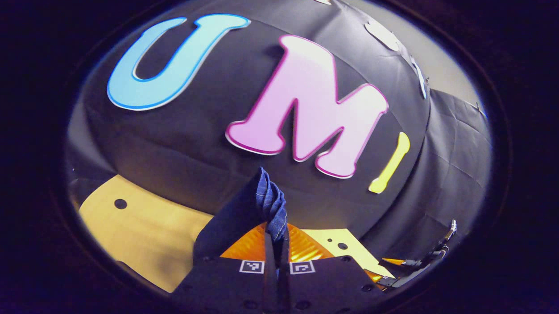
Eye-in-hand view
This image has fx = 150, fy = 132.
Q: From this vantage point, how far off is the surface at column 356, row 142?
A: 34.4cm
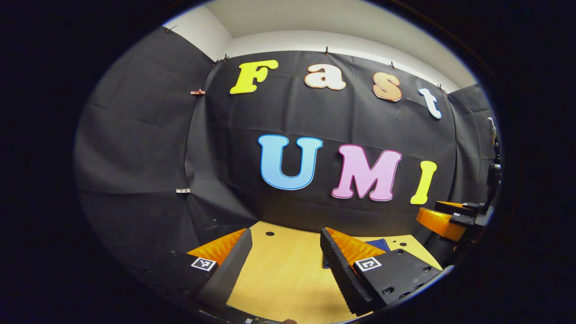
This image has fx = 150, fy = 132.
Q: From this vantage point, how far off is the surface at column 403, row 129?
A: 61.5cm
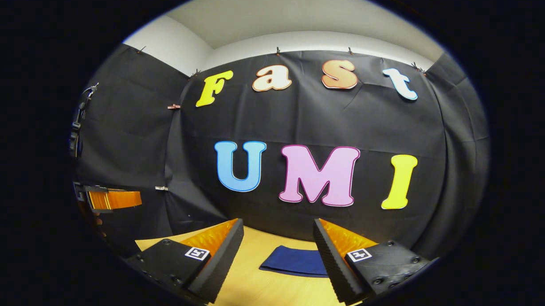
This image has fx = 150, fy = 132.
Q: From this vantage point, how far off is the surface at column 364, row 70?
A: 55.4cm
